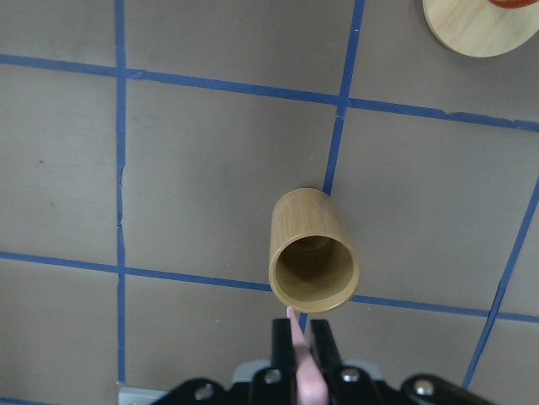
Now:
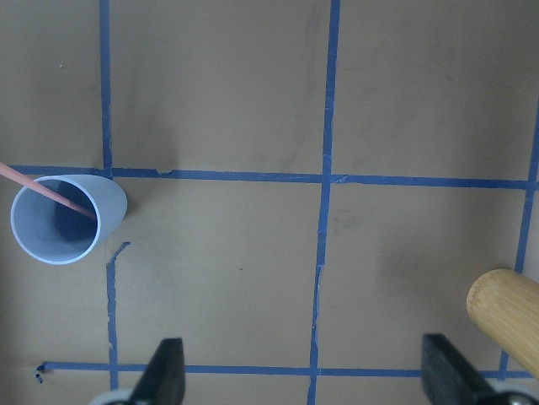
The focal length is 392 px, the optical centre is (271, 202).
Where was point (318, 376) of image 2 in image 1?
[127, 275]
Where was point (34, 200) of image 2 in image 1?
out of view
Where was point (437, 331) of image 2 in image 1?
[242, 243]
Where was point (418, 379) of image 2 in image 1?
[225, 287]
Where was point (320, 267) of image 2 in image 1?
[121, 167]
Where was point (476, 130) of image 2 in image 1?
[283, 31]
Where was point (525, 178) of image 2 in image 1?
[337, 92]
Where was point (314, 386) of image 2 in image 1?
[123, 283]
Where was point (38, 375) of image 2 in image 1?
out of view
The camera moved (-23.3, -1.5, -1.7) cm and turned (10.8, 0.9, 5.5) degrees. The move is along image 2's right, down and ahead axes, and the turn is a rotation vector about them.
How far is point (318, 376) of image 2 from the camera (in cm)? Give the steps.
Same point in image 1: (127, 275)
Lens distortion: small
With the camera's turn undone = (127, 275) rotated by (-10.8, -0.9, -5.5) degrees = (123, 371)
Shift in x = 123 - 318 = -195 px
Pixels from centre = 123 - 271 = -148 px
Depth = (focal length * move right - pixels from centre * move ahead) / shift = (392 * (-23.3) - (-148) * (-1.7)) / (-195) = (-9133.6 - 251.6) / (-195) = -9385.2 / (-195) = 48.1 cm
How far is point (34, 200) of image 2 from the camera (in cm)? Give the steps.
Same point in image 1: out of view, so can't triangulate
Depth by eye ~ 36.0 cm
